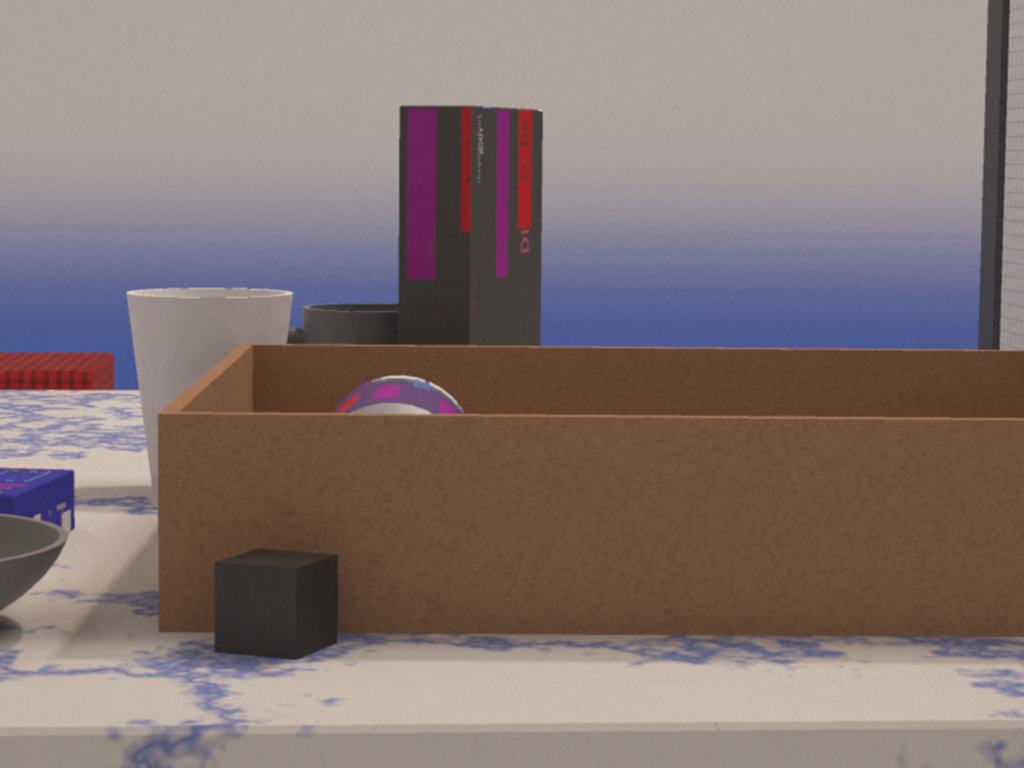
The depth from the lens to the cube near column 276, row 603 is 30.1 inches.
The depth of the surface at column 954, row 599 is 32.0 inches.
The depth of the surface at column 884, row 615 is 32.0 inches.
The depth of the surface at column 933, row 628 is 32.0 inches.
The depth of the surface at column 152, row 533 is 40.1 inches.
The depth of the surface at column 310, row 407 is 43.2 inches.
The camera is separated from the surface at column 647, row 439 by 31.7 inches.
